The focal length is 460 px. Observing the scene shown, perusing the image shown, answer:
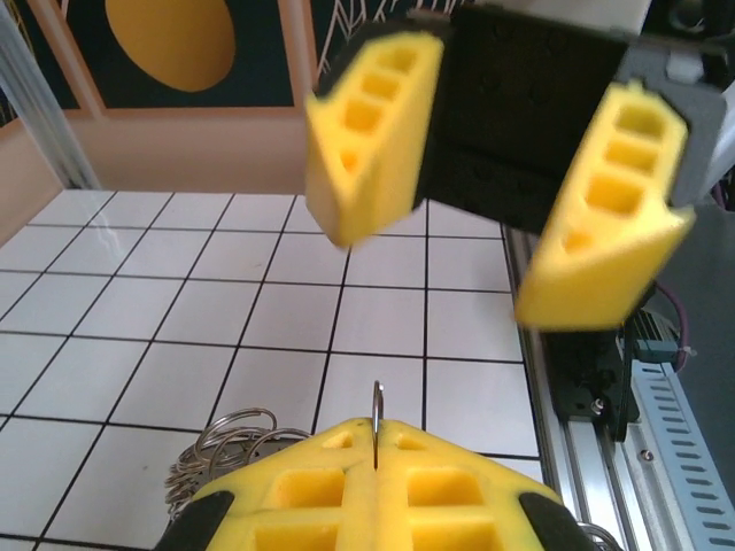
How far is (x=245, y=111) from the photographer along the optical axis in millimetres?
692

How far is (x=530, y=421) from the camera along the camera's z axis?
1.344 feet

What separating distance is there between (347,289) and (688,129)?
45.5 centimetres

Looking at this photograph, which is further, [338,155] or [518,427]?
[518,427]

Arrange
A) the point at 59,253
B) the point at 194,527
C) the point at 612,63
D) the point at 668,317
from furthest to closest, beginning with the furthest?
the point at 59,253
the point at 668,317
the point at 612,63
the point at 194,527

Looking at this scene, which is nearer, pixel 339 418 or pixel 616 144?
pixel 616 144

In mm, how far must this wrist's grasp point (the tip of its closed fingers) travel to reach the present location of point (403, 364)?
375

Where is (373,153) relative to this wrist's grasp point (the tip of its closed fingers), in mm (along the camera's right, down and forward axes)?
(1, -63, 12)

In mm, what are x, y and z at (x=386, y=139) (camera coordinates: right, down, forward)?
(5, -33, 109)

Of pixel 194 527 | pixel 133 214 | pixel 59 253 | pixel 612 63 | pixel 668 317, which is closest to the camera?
pixel 194 527

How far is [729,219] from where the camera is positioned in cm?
59.9

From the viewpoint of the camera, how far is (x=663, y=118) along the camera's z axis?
0.342ft

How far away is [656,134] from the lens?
106 millimetres

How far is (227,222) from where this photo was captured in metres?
0.66

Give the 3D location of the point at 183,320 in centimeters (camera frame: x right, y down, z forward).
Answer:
(-20.9, 4.9, 52.1)

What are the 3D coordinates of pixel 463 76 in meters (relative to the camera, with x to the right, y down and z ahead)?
(0.032, -0.065, 0.145)

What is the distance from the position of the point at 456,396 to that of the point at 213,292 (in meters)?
0.31

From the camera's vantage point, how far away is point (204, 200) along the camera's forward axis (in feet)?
2.31

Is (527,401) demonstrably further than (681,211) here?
Yes

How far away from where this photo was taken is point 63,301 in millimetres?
554

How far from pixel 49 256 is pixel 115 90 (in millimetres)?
274

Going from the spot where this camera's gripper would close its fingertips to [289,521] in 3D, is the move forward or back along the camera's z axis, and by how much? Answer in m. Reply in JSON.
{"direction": "back", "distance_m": 0.035}

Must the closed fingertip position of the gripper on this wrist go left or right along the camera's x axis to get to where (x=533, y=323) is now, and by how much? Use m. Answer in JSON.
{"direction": "right", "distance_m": 0.034}

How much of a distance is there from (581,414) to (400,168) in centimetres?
36.2

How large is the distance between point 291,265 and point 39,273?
0.34 metres

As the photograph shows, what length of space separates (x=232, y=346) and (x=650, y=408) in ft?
1.36

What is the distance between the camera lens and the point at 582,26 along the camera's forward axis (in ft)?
0.41
